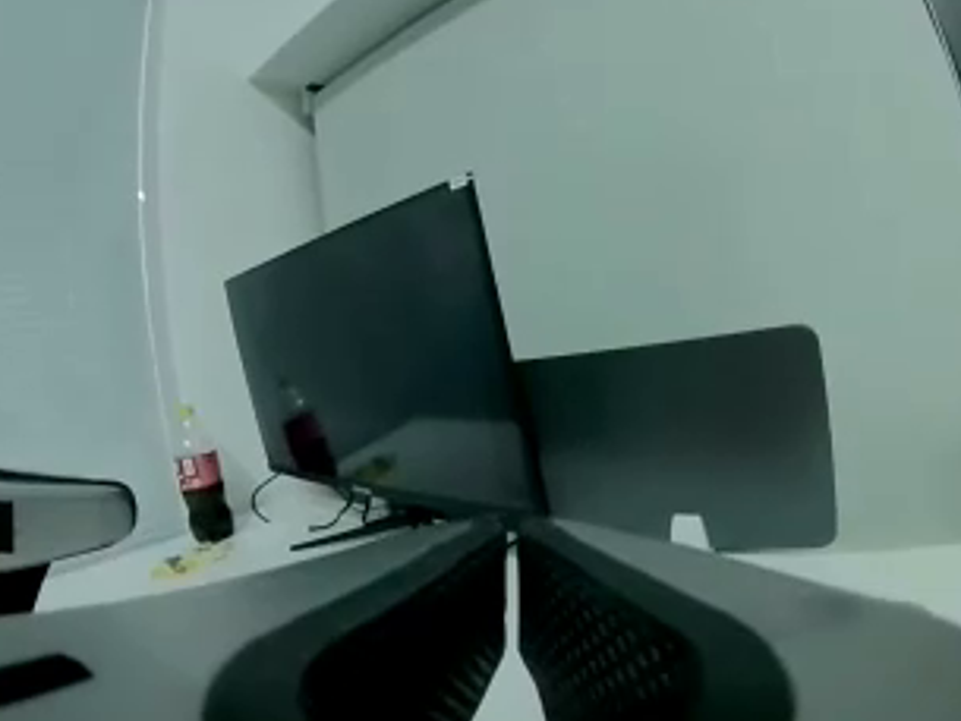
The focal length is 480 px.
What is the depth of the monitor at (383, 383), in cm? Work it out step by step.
True size ≈ 36.7 cm
Opposite edges: (347, 225), (411, 504)
Size in the image = √((411 - 347)² + (504 - 225)²) = 286 px
Distance = focal length × true size / size in the image = 480 × 36.7 / 286 = 61.6 cm
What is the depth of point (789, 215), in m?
0.60
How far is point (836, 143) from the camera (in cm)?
55.5
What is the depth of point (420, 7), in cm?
96.2
